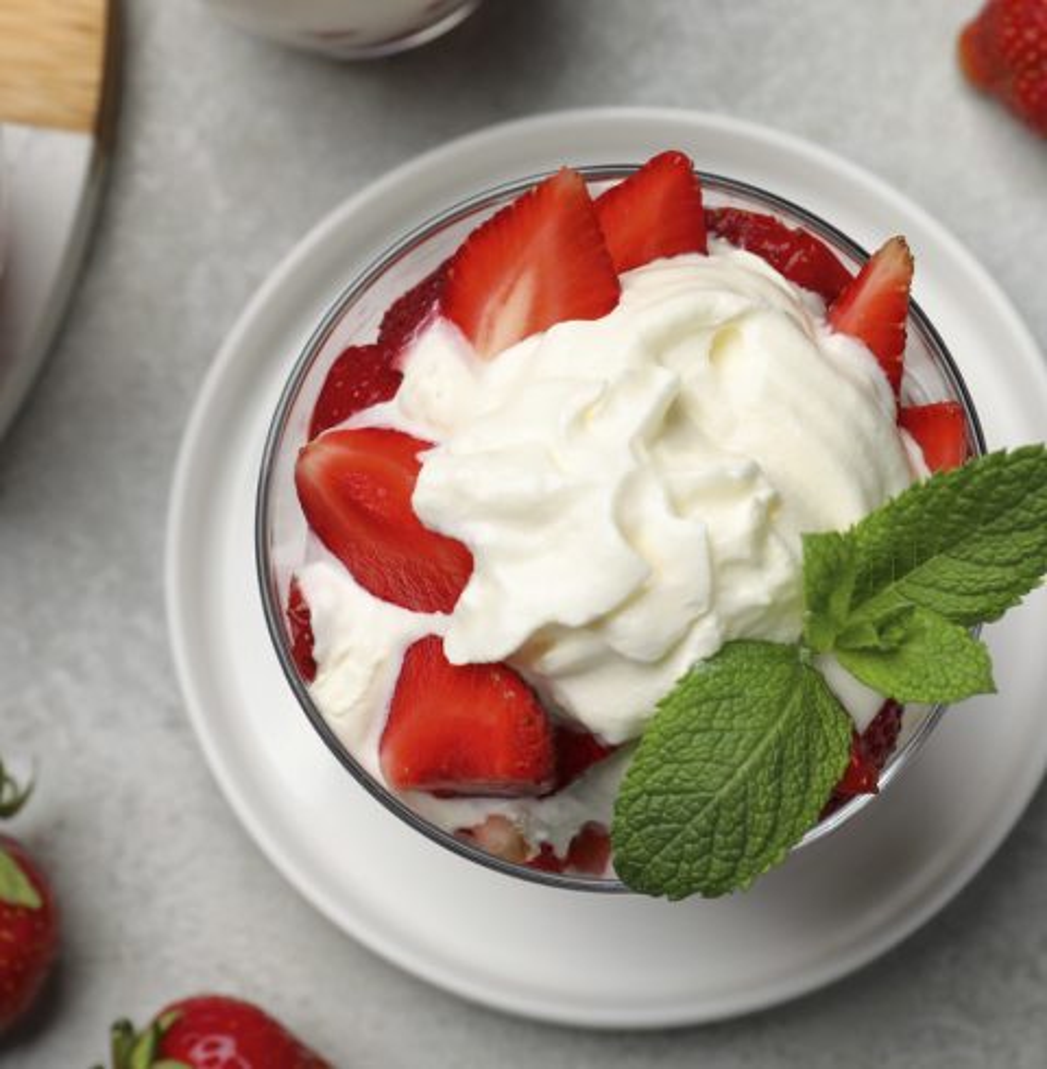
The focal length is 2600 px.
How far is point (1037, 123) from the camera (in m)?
0.379
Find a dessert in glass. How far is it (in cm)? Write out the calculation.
Pixel: (585, 494)
Edges: (337, 755), (834, 232)
Span in pixels = sqrt((834 - 337)^2 + (755 - 232)^2) = 721 px
Physical span ≈ 8.7 cm
Depth = focal length * physical span / span in pixels = 2600 * 8.7 / 721 = 31.4 cm
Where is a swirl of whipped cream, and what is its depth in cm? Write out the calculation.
Pixel: (646, 476)
Edges: (450, 616), (864, 350)
Span in pixels = sqrt((864 - 450)^2 + (616 - 350)^2) = 492 px
Physical span ≈ 5.7 cm
Depth = focal length * physical span / span in pixels = 2600 * 5.7 / 492 = 30.1 cm
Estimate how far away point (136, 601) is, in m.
0.391
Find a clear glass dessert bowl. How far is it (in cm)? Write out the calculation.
Pixel: (360, 330)
Edges: (256, 546), (936, 337)
Span in pixels = sqrt((936 - 256)^2 + (546 - 337)^2) = 711 px
Physical span ≈ 9.4 cm
Depth = focal length * physical span / span in pixels = 2600 * 9.4 / 711 = 34.4 cm
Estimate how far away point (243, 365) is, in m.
0.376
